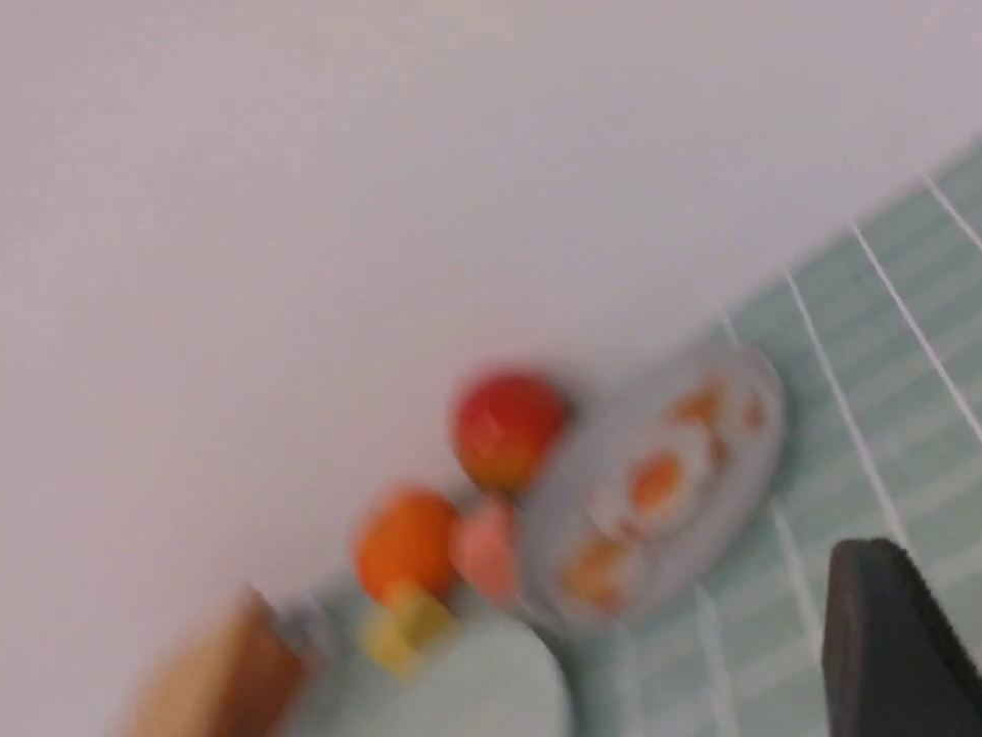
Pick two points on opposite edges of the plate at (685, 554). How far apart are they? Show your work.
Actual size ≈ 18.4 cm
Edge pixels: (526, 615), (772, 368)
Apparent size = √((772 - 526)² + (615 - 368)²) = 349 px
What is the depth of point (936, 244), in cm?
49.2
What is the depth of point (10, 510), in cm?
68.9
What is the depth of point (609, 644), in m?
0.451
